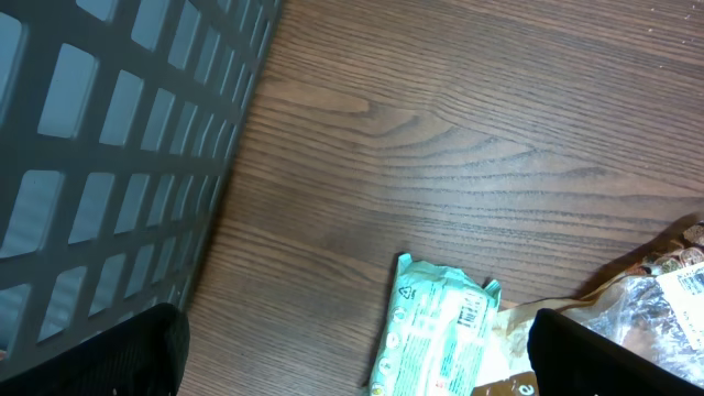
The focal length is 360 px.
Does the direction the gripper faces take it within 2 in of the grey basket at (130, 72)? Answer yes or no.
No
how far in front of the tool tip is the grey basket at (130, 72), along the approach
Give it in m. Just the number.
0.056
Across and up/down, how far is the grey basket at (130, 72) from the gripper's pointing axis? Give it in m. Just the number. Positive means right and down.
[-0.075, -0.058]
